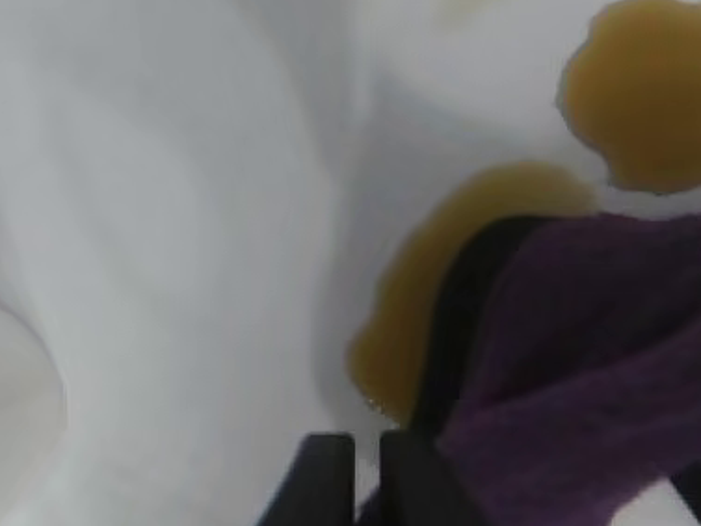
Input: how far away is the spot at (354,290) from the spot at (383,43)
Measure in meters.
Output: It comes to 0.046 m.
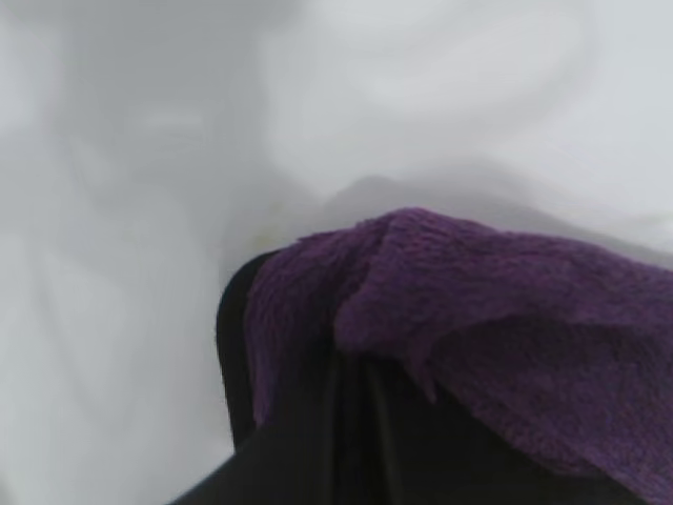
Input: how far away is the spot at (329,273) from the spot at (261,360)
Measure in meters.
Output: It comes to 0.026 m.
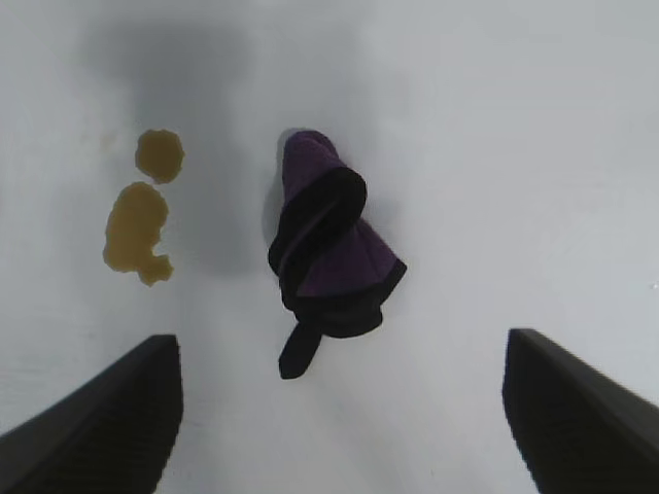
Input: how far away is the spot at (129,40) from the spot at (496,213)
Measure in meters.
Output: It comes to 0.230 m.
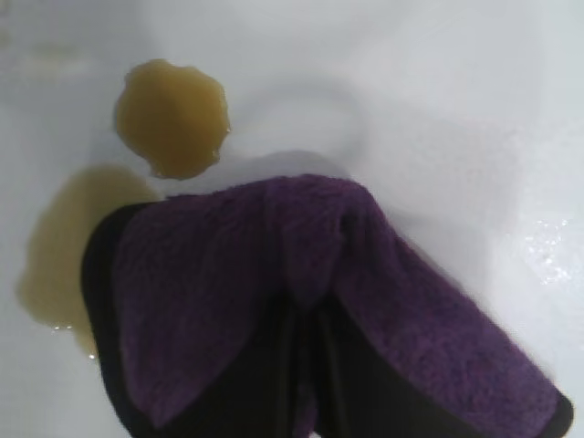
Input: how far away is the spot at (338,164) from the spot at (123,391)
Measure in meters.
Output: It comes to 0.093 m.
